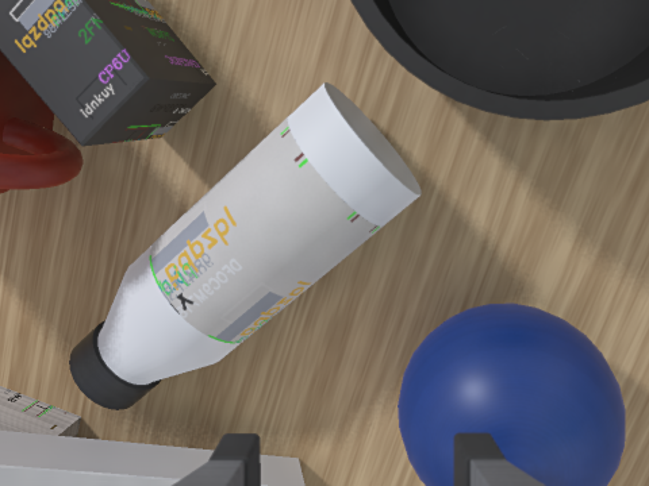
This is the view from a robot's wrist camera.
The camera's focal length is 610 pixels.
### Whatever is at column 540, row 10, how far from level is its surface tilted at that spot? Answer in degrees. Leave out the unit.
0

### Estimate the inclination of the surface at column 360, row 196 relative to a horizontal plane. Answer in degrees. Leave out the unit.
28

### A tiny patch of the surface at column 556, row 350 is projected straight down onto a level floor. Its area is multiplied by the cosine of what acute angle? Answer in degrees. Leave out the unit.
63

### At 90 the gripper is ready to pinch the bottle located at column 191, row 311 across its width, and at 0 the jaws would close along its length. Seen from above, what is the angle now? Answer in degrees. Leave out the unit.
41

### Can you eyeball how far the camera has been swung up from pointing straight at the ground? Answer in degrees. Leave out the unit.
18

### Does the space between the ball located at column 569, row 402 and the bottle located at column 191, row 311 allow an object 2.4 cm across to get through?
yes

